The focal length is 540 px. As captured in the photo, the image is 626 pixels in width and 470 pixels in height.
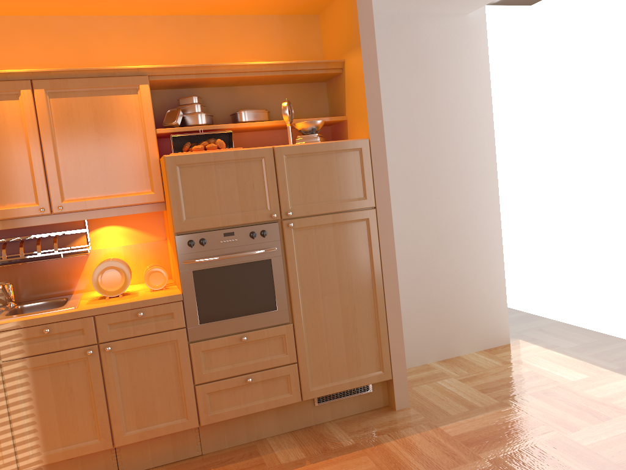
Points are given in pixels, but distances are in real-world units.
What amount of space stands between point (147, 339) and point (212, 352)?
0.36 meters

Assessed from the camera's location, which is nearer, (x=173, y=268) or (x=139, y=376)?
(x=139, y=376)

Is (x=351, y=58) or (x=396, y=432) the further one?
(x=351, y=58)

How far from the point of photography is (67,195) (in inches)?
116

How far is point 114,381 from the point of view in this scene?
283 cm

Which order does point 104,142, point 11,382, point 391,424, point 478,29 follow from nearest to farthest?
point 11,382, point 104,142, point 391,424, point 478,29

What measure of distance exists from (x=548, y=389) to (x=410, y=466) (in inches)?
49.6

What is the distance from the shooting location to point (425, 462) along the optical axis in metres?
2.76

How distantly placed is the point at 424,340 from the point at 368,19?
7.66 ft

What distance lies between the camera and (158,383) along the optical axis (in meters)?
2.92

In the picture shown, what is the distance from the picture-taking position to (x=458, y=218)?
418 cm

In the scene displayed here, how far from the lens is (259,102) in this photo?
3.61 metres

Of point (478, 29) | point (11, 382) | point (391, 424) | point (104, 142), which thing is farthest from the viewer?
point (478, 29)

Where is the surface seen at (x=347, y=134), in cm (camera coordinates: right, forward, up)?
(23, 353, 66)

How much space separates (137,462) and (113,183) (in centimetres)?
154

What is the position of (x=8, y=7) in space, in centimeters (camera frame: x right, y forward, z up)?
(-167, 297, 125)

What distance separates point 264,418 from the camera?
3.21 meters

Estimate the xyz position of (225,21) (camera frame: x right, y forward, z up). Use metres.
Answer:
(-0.56, 3.50, 1.38)

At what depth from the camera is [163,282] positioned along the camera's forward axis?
3.11 m

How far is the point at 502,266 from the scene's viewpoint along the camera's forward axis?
14.2ft

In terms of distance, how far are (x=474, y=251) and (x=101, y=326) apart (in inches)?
110

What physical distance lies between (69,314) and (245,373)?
98cm

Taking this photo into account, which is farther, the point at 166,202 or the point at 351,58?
the point at 351,58
